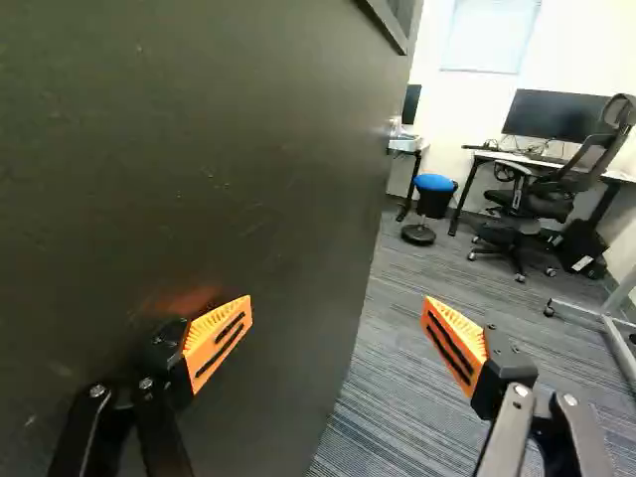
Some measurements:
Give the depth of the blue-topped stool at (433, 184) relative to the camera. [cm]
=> 189.4 centimetres.
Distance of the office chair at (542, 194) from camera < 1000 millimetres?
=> No.
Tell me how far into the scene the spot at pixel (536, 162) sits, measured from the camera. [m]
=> 1.947 metres.
